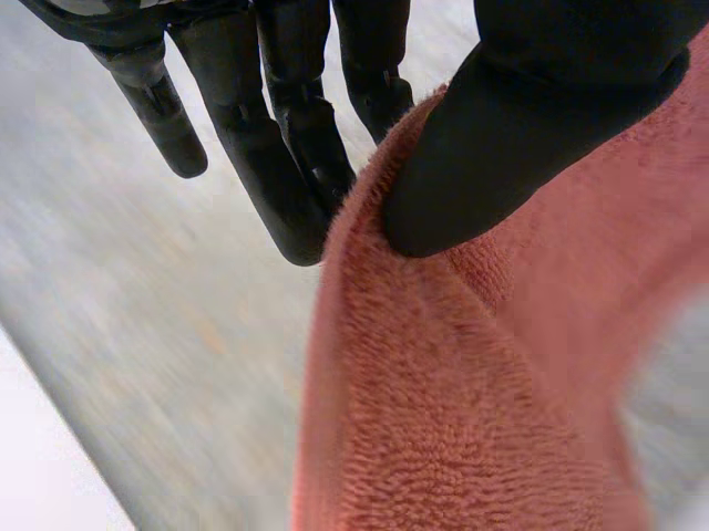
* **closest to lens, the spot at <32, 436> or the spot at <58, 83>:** the spot at <32, 436>
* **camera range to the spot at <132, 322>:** 64 centimeters
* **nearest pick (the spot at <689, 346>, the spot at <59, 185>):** the spot at <689, 346>
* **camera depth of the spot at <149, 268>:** 66 centimeters
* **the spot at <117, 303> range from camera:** 64 centimeters
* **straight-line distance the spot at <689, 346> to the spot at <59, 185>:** 97 centimeters
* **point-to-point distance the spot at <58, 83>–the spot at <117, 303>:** 42 centimeters
